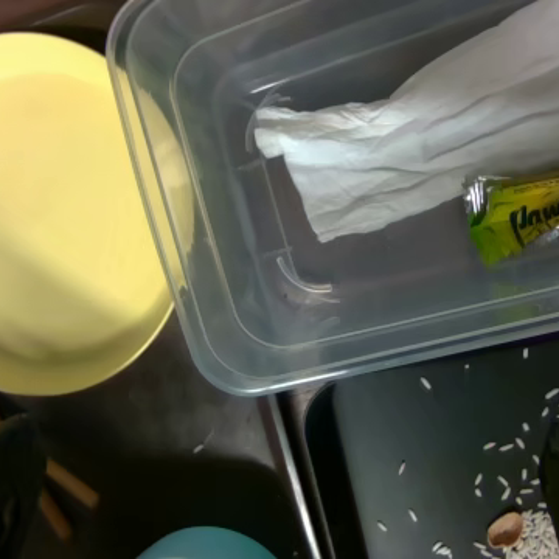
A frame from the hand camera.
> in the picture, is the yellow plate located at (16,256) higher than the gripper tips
yes
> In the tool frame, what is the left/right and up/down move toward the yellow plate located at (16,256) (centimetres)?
left by 15.3 cm, down by 3.6 cm
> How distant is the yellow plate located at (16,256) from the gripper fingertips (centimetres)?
24.6 cm
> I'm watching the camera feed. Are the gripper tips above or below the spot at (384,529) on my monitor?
above
